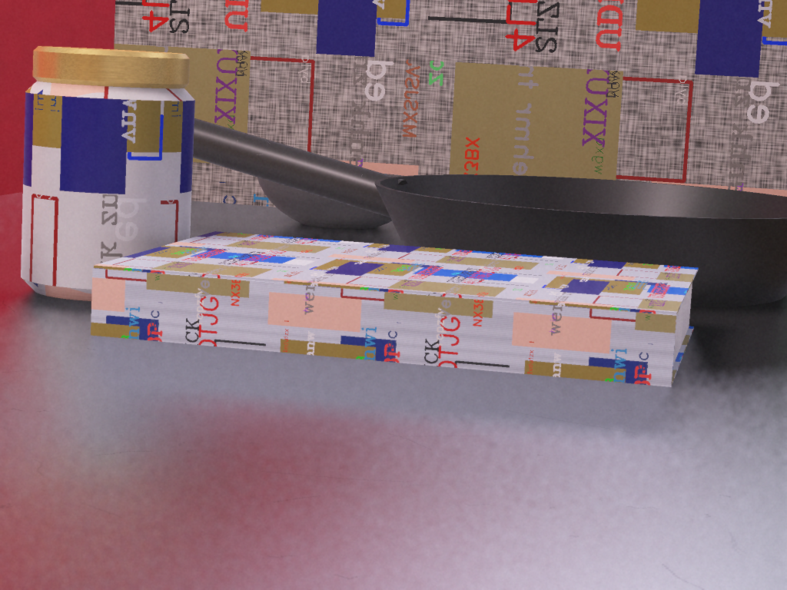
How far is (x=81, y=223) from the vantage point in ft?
2.533

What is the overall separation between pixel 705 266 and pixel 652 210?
200 millimetres

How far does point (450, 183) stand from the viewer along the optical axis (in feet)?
3.376

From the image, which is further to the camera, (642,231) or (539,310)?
(642,231)

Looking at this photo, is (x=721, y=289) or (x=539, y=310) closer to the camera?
(x=539, y=310)

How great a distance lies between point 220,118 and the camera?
1.457m

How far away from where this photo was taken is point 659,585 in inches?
15.83

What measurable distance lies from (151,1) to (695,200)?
58.6 centimetres

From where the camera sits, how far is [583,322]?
653 mm

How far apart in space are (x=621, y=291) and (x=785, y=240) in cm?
19.7

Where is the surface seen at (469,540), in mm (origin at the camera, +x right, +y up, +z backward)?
(18, -58, -431)

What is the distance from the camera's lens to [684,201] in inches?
41.02

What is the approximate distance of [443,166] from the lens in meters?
1.422

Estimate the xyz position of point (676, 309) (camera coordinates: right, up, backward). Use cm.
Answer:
(10.2, -0.5, -65.3)

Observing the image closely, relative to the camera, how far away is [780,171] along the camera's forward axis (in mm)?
1367

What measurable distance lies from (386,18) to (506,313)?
0.793 m

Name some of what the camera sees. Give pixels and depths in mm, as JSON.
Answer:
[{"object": "pan", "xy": [705, 244], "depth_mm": 842}, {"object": "book", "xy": [403, 305], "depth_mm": 666}]

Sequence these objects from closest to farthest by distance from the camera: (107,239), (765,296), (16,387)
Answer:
(16,387) → (107,239) → (765,296)
